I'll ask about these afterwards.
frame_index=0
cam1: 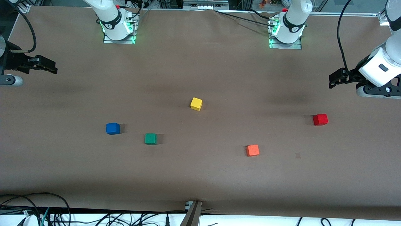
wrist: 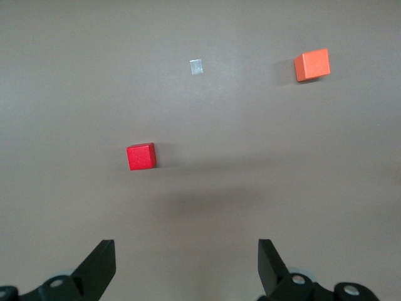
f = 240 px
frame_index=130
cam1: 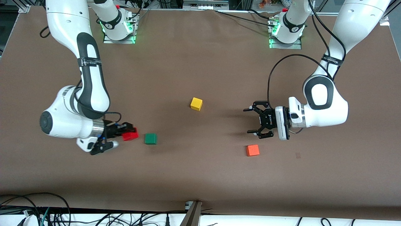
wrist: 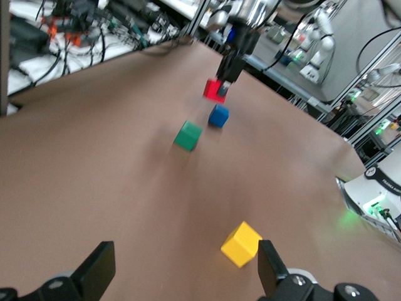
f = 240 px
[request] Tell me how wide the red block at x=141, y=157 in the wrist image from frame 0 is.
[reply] 2.5 inches
